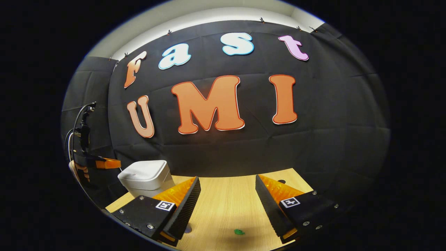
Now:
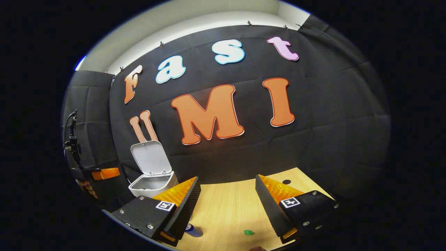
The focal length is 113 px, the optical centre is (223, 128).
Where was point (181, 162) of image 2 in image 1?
[175, 152]
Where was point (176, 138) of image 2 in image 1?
[172, 126]
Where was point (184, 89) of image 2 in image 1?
[187, 76]
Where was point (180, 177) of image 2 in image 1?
[172, 168]
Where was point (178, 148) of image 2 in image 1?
[173, 137]
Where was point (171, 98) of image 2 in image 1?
[172, 84]
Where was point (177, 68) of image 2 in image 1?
[182, 55]
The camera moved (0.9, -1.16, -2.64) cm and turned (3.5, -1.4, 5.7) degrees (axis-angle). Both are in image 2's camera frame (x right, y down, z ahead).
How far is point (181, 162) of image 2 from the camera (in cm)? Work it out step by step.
Same point in image 1: (175, 152)
Lens distortion: too large to triangulate
Estimated depth ≈ 65.9 cm
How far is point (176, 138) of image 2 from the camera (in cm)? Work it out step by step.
Same point in image 1: (172, 126)
Lens distortion: small
With the camera's turn undone = (172, 126) rotated by (-3.5, 1.4, -5.7) degrees = (176, 138)
Parallax in x = 176 - 176 = 0 px, too small to triangulate
Estimated depth ≈ 62.6 cm
